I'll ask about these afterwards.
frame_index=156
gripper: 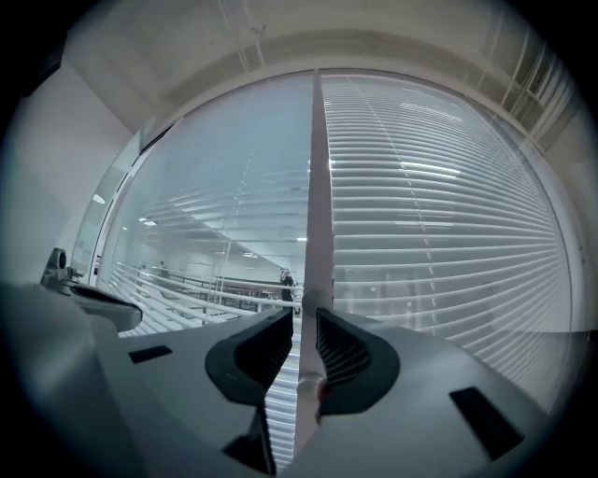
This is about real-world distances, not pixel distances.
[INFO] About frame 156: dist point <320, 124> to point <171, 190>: 17.3 inches
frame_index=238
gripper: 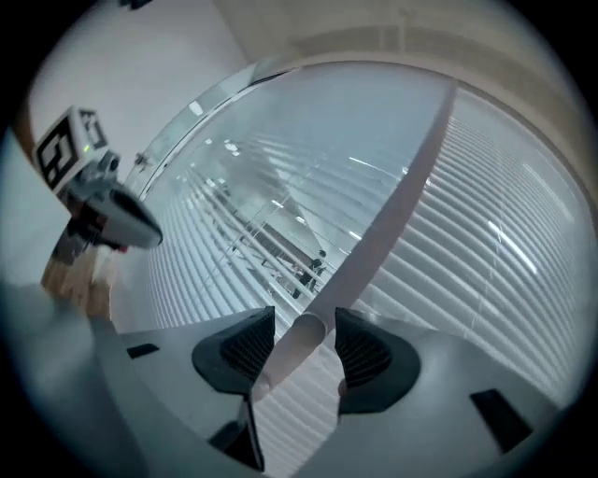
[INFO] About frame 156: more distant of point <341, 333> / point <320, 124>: point <320, 124>
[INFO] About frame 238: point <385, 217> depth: 5.0 inches
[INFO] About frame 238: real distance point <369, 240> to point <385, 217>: 1.2 inches
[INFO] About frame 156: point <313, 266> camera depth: 6.1 inches
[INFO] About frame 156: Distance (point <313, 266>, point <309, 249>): 0.8 inches
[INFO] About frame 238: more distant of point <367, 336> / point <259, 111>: point <259, 111>
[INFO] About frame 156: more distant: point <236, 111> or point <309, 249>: point <236, 111>
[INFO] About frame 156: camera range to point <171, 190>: 12.5 inches
